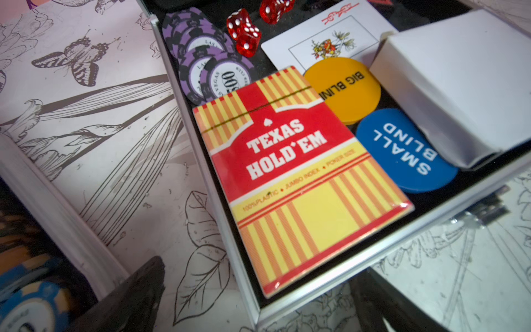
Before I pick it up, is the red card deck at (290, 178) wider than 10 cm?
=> No.
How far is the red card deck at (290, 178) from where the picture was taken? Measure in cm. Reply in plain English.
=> In this image, the depth of the red card deck at (290, 178) is roughly 8.0 cm.
